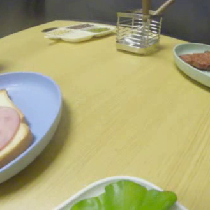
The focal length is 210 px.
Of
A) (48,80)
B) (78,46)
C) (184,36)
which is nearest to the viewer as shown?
(48,80)

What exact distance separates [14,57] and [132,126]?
399mm

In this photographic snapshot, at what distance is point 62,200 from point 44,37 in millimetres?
578

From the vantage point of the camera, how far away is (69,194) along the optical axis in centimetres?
18.5

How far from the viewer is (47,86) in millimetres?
294

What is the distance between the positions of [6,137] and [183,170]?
0.199m

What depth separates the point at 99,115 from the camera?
28.5cm

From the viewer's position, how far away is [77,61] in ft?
1.446

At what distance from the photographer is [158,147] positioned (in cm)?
23.1

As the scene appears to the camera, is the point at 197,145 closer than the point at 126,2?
Yes

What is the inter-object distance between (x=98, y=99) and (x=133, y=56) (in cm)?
18.3

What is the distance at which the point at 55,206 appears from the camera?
174mm

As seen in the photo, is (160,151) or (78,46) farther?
(78,46)

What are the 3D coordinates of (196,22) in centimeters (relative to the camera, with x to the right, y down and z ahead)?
(27.3, -33.1, 59.0)

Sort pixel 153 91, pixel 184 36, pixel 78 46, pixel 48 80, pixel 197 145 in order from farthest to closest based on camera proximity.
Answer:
pixel 184 36 > pixel 78 46 > pixel 153 91 > pixel 48 80 > pixel 197 145

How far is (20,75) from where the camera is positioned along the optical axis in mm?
318

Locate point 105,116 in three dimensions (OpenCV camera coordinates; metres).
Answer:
(0.001, 0.017, 0.283)

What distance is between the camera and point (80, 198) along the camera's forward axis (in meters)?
0.171

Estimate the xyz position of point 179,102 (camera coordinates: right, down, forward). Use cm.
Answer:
(11.1, -0.8, 30.3)

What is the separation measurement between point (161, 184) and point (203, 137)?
0.320 feet

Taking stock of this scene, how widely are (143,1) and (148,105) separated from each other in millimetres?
220

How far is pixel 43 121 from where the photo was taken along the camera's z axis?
0.257 meters
